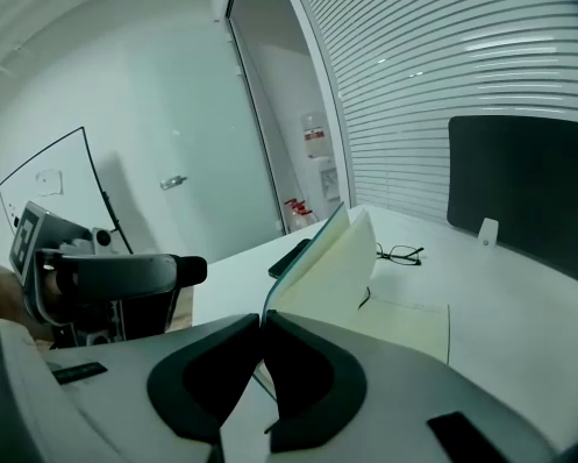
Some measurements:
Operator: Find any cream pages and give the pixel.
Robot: (404,322)
